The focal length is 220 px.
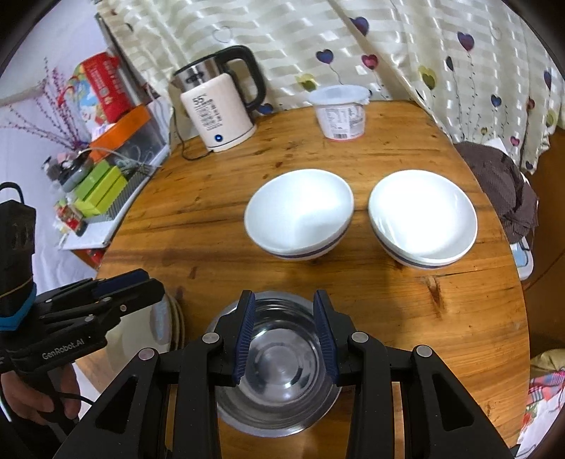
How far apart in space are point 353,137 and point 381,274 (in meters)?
0.272

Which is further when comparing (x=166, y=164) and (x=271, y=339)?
(x=166, y=164)

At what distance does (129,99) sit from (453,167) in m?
1.006

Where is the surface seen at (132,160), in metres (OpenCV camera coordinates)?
(-0.529, -0.281, 0.596)

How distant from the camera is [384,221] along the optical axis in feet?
0.606

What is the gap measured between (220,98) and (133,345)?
1.623ft

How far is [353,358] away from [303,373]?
0.424 ft

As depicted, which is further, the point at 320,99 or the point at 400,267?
the point at 320,99

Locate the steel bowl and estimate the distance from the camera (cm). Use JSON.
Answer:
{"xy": [279, 367], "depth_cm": 18.1}

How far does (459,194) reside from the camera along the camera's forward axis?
6.34 inches

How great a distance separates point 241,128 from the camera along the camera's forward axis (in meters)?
0.463

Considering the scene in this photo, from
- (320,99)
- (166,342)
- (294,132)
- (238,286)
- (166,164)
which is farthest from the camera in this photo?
(166,164)

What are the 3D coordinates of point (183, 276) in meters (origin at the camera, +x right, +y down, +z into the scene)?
(-0.141, 0.052, 0.286)

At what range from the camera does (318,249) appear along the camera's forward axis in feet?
0.602

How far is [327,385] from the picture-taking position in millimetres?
139

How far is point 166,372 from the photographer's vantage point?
61 mm

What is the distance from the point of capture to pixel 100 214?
19.58 inches

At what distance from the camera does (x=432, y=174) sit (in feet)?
0.599
